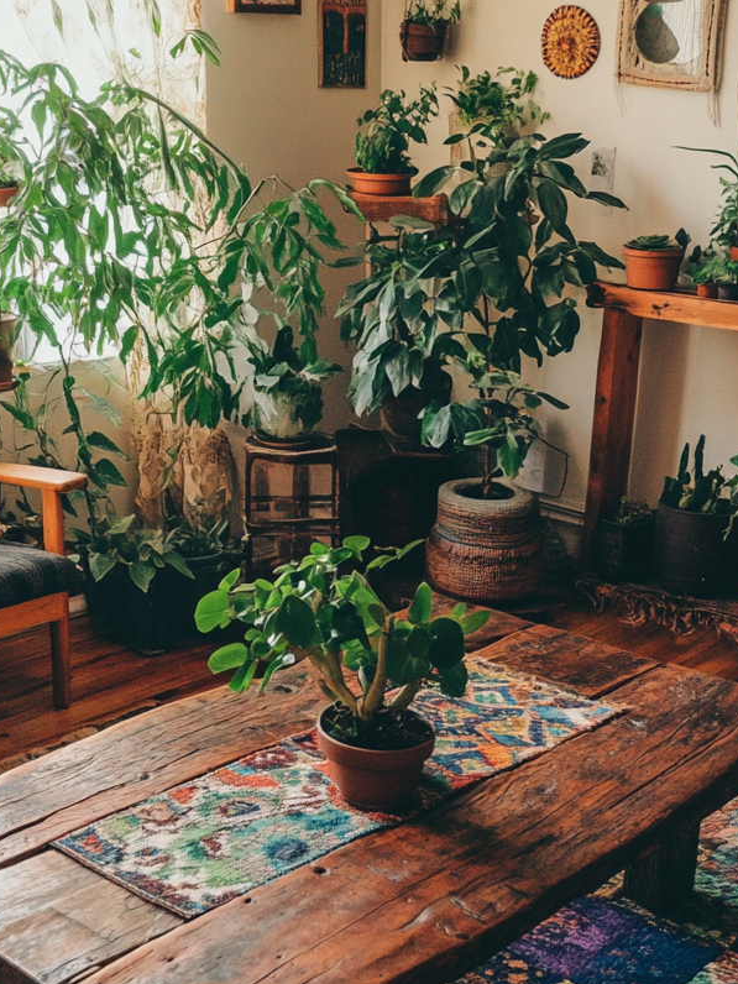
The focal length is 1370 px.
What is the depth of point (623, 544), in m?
4.203
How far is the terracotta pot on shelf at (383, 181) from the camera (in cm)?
425.0
